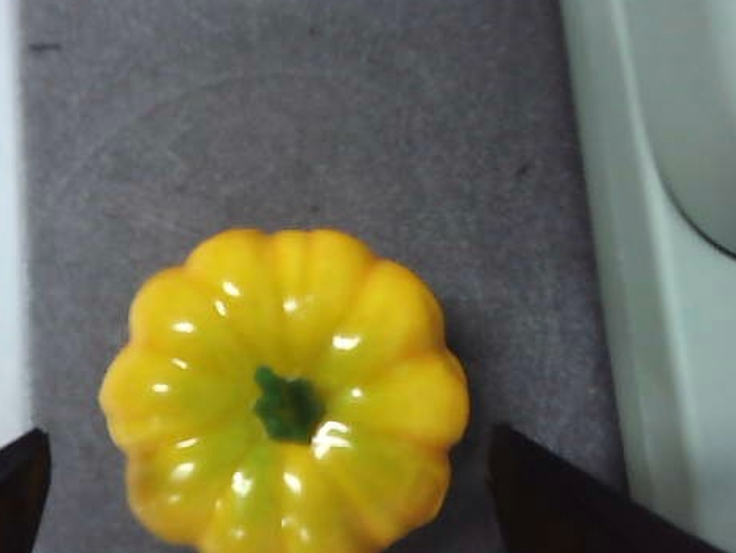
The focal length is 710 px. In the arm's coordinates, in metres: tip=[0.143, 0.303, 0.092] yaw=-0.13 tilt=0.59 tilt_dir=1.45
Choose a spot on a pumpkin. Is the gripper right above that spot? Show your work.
Pumpkin: pixel (287, 406)
Where the gripper would land: (274, 450)
Gap right in the picture ≈ 0.003 m
Gap up in the picture ≈ 0.007 m
Picture right, in the arm's axes = (cos(yaw), sin(yaw)) = (cos(-0.13), sin(-0.13)) = (0.992, -0.130)
Picture up, in the arm's axes = (-sin(yaw), cos(yaw)) = (0.130, 0.992)
Move = gap right × picture right + gap up × picture up = 0.003 × (0.992, -0.130) + 0.007 × (0.130, 0.992) = (0.004, 0.007) m
New position = tip + move = (0.143, 0.303) + (0.004, 0.007) = (0.147, 0.310) m
Length of the move = √(0.004² + 0.007²) = 0.008 m
Lined up (within 0.02 m)? 0.008 < 0.02, so yes
